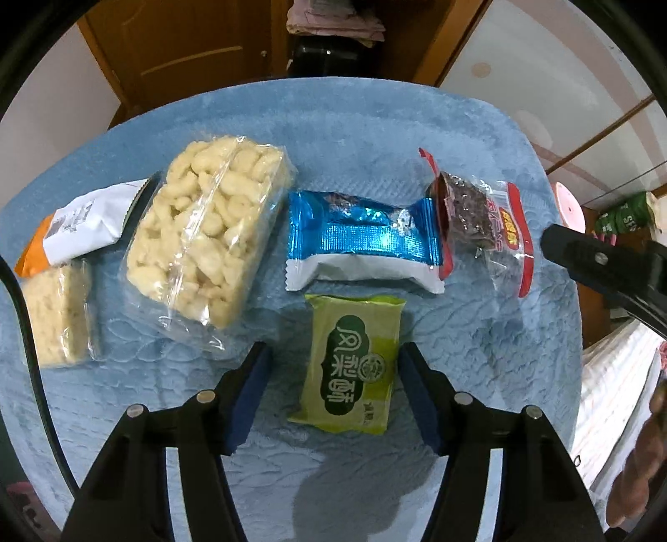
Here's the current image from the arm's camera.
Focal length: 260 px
sensor-to-table located at column 417, row 116 distance:
0.141 m.
nearest to cam (pixel column 237, row 482|pixel column 456, row 139):
Pixel column 237, row 482.
sensor-to-pixel column 186, row 192 distance:
0.083 m.
distance camera to pixel column 387, row 470:
0.105 m.
depth reading for pixel column 431, row 189:
0.121 m.
Euclidean distance the table located at column 417, row 116 to pixel column 387, row 470:
0.215 m.
